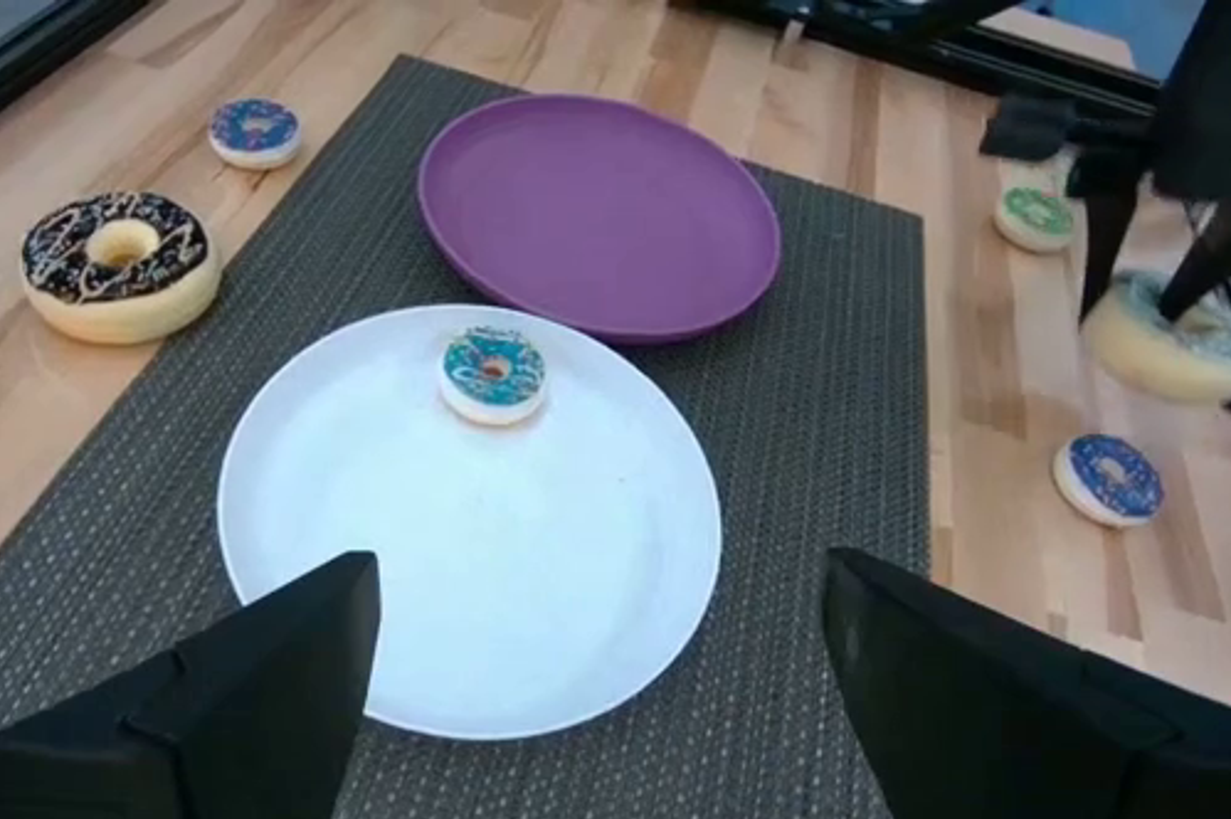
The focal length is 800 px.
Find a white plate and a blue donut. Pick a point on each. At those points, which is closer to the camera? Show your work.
White plate: pixel (536, 526), depth ≈ 33.1 cm
Blue donut: pixel (250, 124), depth ≈ 43.8 cm
Depths: 33.1 < 43.8
Answer: white plate
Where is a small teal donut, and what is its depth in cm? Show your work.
Pixel: (492, 366)
Edges: (445, 366), (543, 366)
Apparent size = 543 - 445 = 98 px
Physical size ≈ 4.4 cm
Depth = focal length * physical size / apparent size = 800 * 4.4 / 98 = 35.9 cm
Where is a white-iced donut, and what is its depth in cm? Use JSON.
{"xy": [1195, 358], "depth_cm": 36.7}
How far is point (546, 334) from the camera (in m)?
0.371
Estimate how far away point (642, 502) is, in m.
0.343
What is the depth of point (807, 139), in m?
0.550
